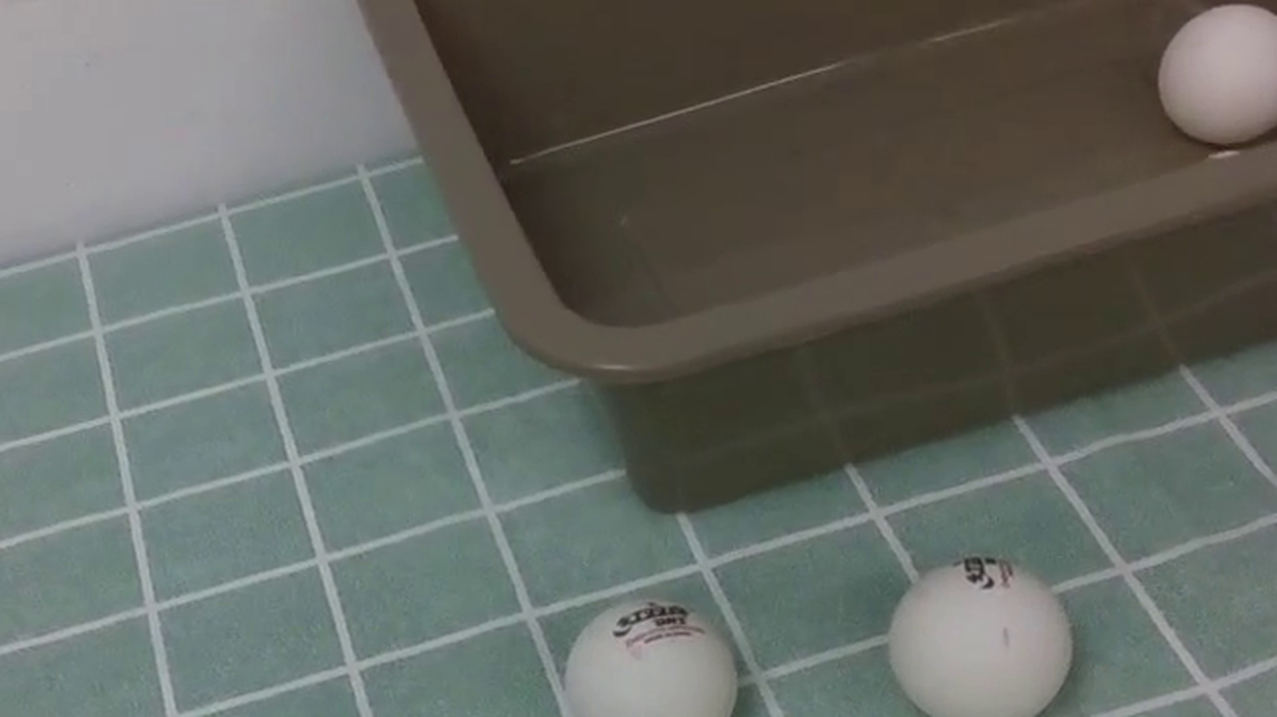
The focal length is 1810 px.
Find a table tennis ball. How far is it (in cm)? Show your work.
Position in the image: (983, 621)
Opposite edges: (900, 602), (1058, 688)
Apparent span = √((1058 - 900)² + (688 - 602)²) = 180 px
True span ≈ 3.9 cm
Distance = focal length × true span / apparent span = 1810 × 3.9 / 180 = 39.2 cm
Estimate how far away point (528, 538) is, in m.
0.490
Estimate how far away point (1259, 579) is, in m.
0.450
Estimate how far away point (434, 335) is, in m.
0.550
